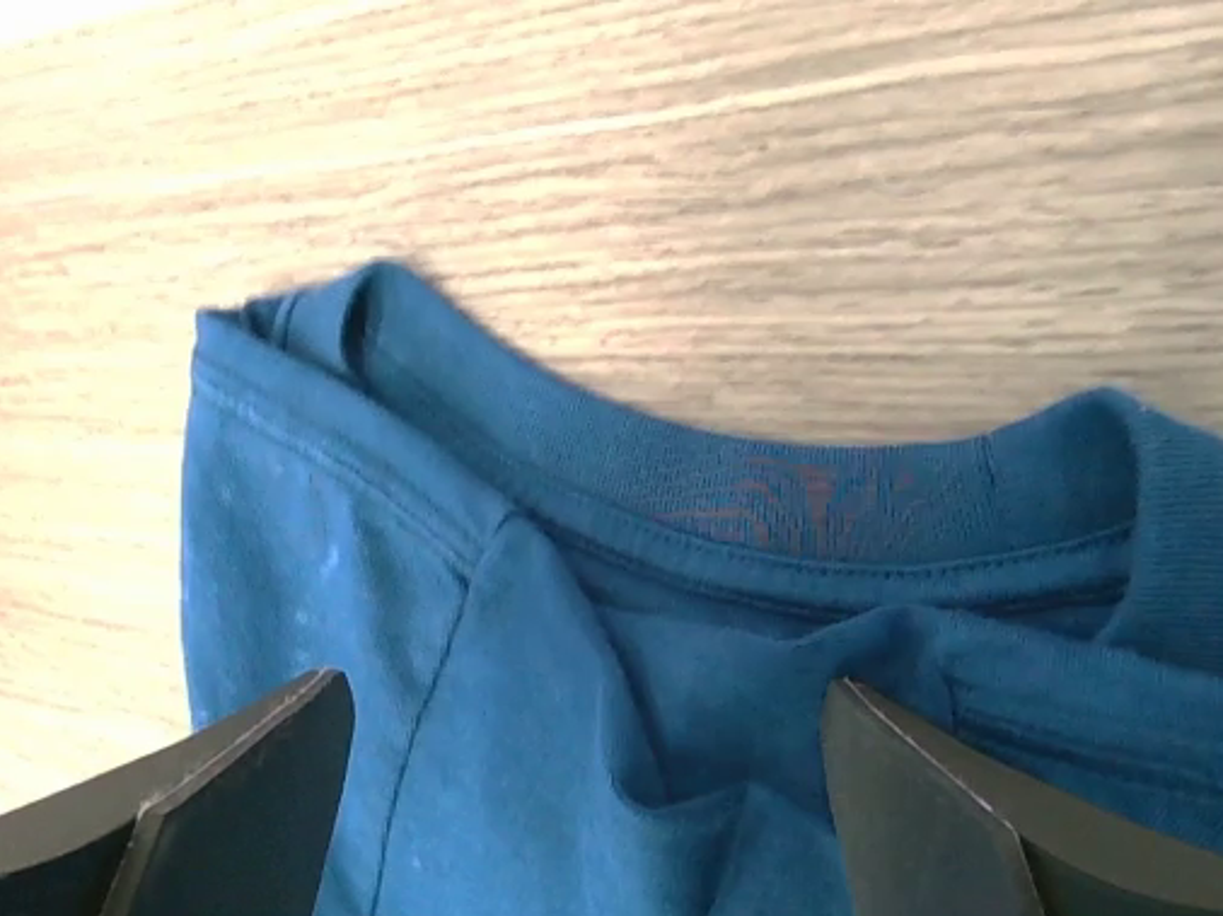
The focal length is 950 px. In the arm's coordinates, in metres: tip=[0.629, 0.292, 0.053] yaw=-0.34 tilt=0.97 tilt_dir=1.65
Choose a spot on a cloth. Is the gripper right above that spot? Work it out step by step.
Cloth: at (586, 605)
Spot straight below the gripper: (603, 687)
Error right in the picture: about -0.006 m
Error up in the picture: about 0.013 m
Picture right, in the arm's axes = (cos(yaw), sin(yaw)) = (cos(-0.34), sin(-0.34)) = (0.943, -0.333)
Picture up, in the arm's axes = (-sin(yaw), cos(yaw)) = (0.333, 0.943)
Move = error right * picture right + error up * picture up = -0.006 * (0.943, -0.333) + 0.013 * (0.333, 0.943) = (-0.001, 0.014) m
New position = tip + move = (0.629, 0.292) + (-0.001, 0.014) = (0.628, 0.306) m
Length of the move = sqrt((-0.001)^2 + 0.014^2) = 0.014 m
Lined up (within 0.02 m)? 0.014 < 0.02, so yes
